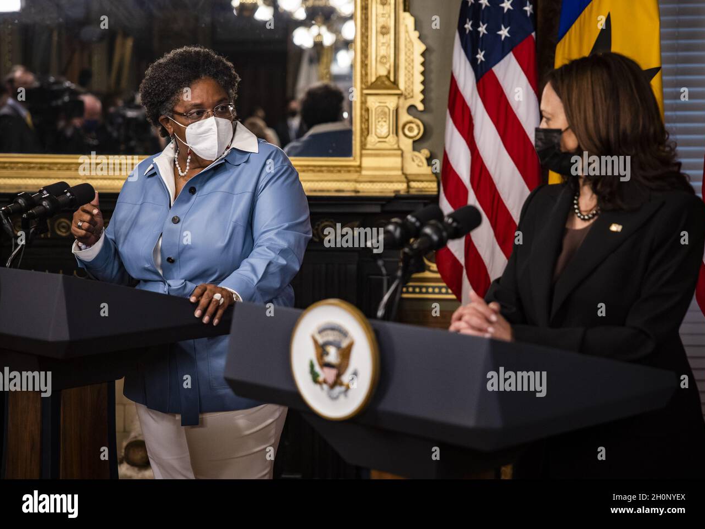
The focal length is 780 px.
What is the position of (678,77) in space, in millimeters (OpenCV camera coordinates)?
(1568, -897, 3769)

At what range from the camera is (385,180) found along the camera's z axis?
154 inches

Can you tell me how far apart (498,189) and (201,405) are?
190cm

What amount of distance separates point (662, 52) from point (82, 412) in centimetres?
307

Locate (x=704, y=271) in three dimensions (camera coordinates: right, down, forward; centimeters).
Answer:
(132, 2, 294)

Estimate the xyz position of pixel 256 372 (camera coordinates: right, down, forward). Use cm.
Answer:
(-17, 19, 141)

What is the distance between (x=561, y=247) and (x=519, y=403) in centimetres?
72

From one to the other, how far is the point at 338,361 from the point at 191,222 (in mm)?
979

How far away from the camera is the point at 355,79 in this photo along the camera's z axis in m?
3.91

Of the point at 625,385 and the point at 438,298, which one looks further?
the point at 438,298

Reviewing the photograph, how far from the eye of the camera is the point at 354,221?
12.6ft

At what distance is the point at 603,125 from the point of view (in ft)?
5.66

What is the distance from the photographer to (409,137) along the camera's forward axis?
3962 mm

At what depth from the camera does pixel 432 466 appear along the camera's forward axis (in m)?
1.27

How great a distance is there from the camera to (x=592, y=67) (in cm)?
176

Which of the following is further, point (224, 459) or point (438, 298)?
point (438, 298)

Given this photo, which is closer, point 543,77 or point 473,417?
point 473,417

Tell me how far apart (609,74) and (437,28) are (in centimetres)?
231

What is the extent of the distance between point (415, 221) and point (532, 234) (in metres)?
0.60

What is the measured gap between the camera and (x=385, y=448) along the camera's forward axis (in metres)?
1.34

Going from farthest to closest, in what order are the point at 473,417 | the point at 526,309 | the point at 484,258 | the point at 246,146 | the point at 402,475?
the point at 484,258, the point at 246,146, the point at 526,309, the point at 402,475, the point at 473,417

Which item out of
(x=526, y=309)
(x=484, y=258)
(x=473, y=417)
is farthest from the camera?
(x=484, y=258)

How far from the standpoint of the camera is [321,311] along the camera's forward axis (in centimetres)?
129
